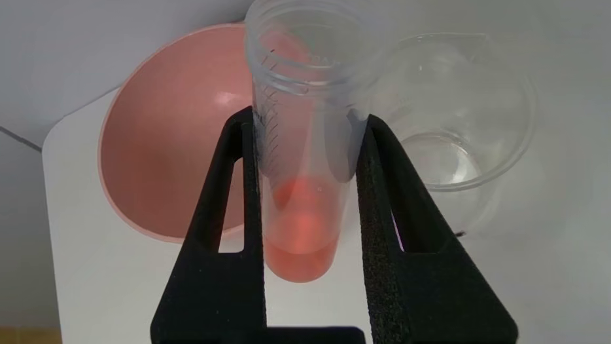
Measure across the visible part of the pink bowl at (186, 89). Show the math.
Real size ≈ 14.3 cm
Opposite edges: (123, 219), (221, 25)
Size in pixels = √((221 − 123)² + (219 − 25)²) = 217 px
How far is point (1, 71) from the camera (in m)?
0.33
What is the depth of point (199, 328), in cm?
6.7
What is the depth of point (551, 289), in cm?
23.7
